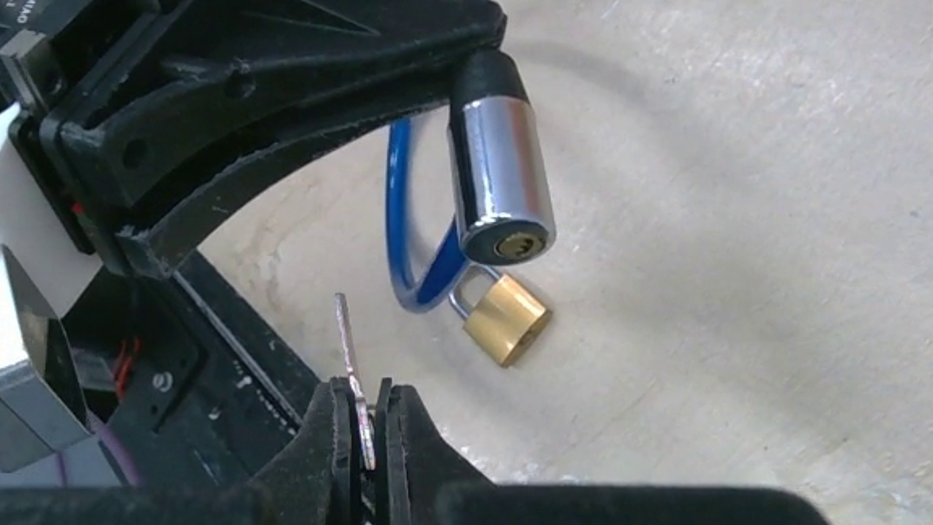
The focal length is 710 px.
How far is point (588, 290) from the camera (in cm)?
33.8
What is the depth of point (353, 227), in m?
0.434
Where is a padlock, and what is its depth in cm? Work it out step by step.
Position in the image: (509, 316)
Edge pixels: (473, 337), (520, 284)
Apparent size = sqrt((520 - 473)**2 + (337 - 284)**2) = 71 px
True size ~ 3.6 cm
Depth = focal length * true size / apparent size = 710 * 3.6 / 71 = 36.0 cm
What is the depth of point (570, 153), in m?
0.361
